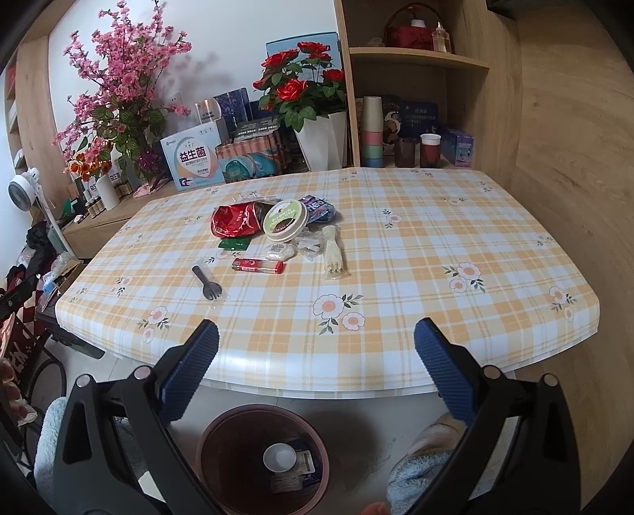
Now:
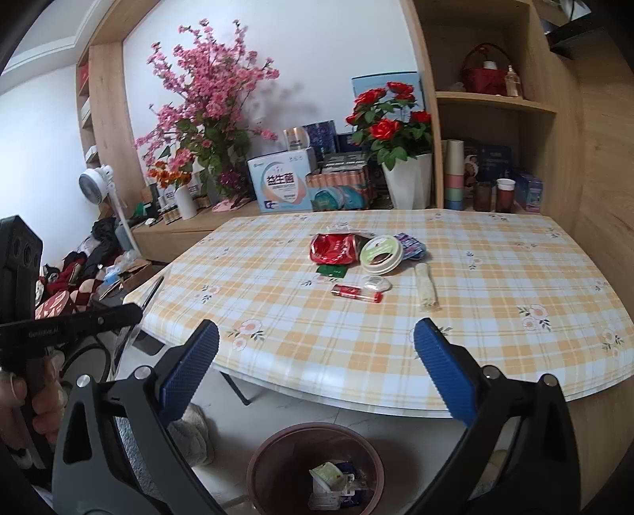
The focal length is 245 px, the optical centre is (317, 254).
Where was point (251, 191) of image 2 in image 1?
[167, 171]
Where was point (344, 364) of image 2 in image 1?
[244, 345]
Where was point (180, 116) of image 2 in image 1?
[96, 103]
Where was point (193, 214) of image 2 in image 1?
[115, 203]
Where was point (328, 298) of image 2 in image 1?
[229, 274]
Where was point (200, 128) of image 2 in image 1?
[116, 112]
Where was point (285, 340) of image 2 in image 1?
[187, 325]
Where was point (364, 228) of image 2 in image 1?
[272, 195]
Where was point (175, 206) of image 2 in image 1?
[99, 198]
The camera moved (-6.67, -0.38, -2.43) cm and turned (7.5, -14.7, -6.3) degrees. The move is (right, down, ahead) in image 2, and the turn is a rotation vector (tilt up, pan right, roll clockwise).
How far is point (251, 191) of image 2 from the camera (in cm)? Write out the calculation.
Same point in image 1: (167, 171)
Lens distortion: too large to triangulate
Depth by eye ≈ 123.8 cm
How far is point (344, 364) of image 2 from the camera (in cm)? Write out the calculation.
Same point in image 1: (244, 345)
Lens distortion: too large to triangulate
Depth by eye ≈ 29.3 cm
